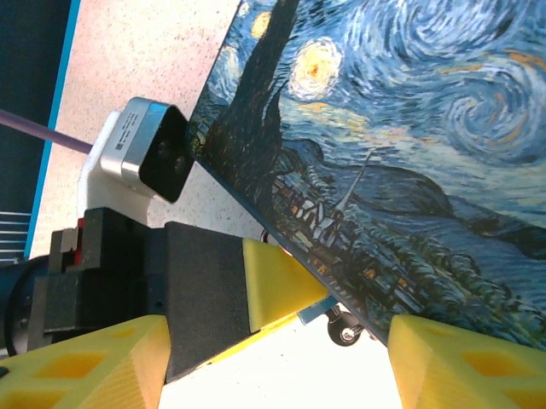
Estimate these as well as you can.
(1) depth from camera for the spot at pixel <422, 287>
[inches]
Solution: 3.3 in
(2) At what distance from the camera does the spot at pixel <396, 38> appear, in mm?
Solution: 94 mm
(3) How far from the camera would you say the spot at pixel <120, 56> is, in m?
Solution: 0.405 m
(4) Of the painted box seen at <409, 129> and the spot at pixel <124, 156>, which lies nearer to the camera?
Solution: the painted box seen at <409, 129>
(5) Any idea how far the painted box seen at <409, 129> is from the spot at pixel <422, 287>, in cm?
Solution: 4.2 cm
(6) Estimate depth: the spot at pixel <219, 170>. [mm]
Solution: 147 mm
